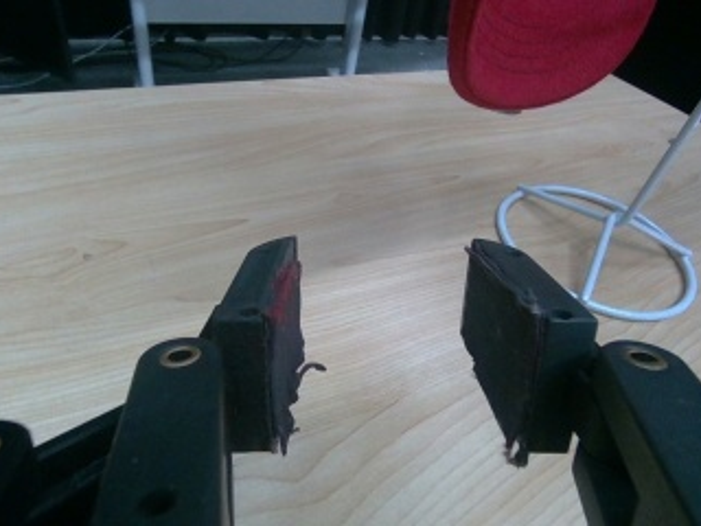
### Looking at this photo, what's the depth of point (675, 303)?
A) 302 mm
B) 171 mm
A)

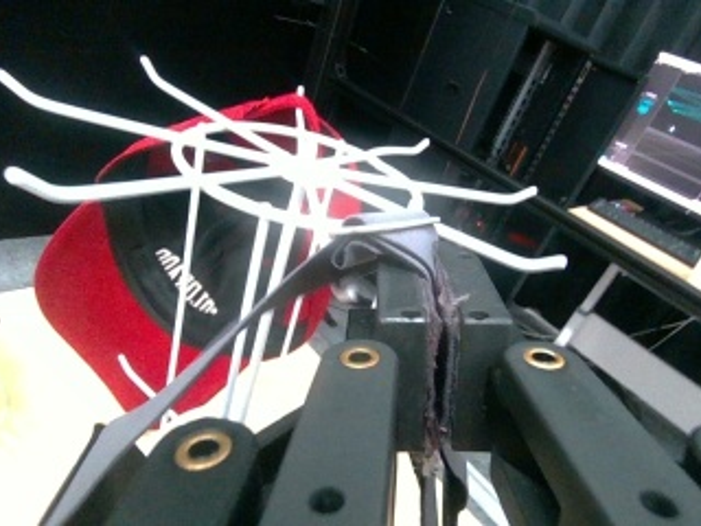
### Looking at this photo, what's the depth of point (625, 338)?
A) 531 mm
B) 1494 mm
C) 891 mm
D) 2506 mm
B)

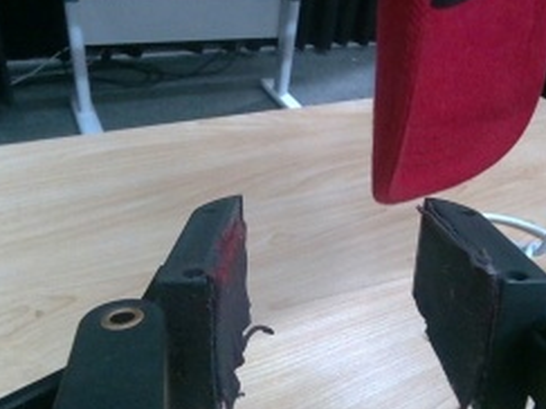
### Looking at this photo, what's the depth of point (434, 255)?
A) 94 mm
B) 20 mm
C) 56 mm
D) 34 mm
A)

